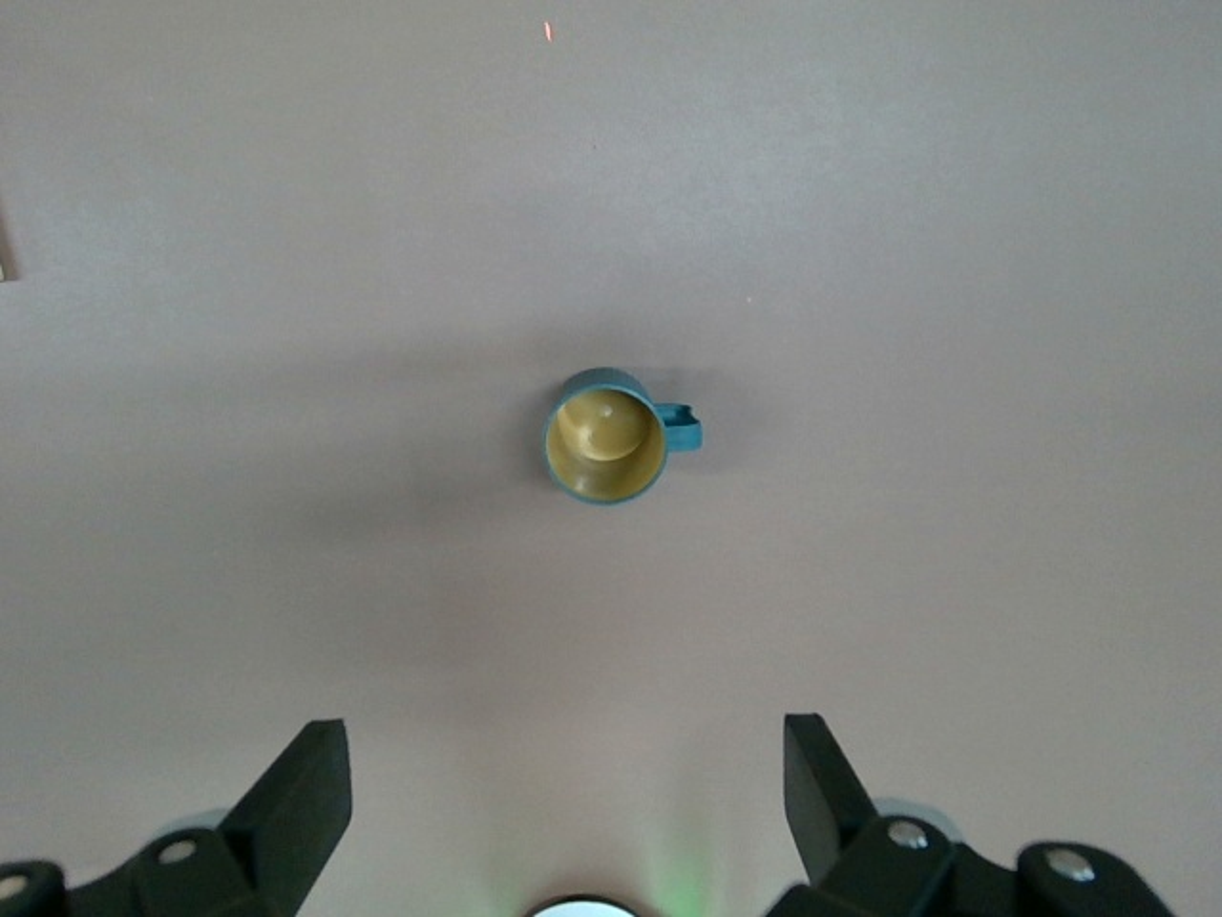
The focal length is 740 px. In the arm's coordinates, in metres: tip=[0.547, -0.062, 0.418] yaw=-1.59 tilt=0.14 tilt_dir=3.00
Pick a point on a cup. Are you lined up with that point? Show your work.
Cup: pixel (608, 438)
Where the gripper would land: (605, 401)
Error right in the picture: about 0.002 m
Error up in the picture: about -0.029 m
Picture right, in the arm's axes = (cos(yaw), sin(yaw)) = (cos(-1.59), sin(-1.59)) = (-0.019, -1.000)
Picture up, in the arm's axes = (-sin(yaw), cos(yaw)) = (1.000, -0.019)
Move = error right * picture right + error up * picture up = 0.002 * (-0.019, -1.000) + (-0.029) * (1.000, -0.019) = (-0.029, -0.001) m
Target = tip + move = (0.547, -0.062) + (-0.029, -0.001) = (0.518, -0.063) m
Length of the move = sqrt((-0.029)^2 + (-0.001)^2) = 0.029 m
Lined up (within 0.02 m)? 0.029 >= 0.02, so no
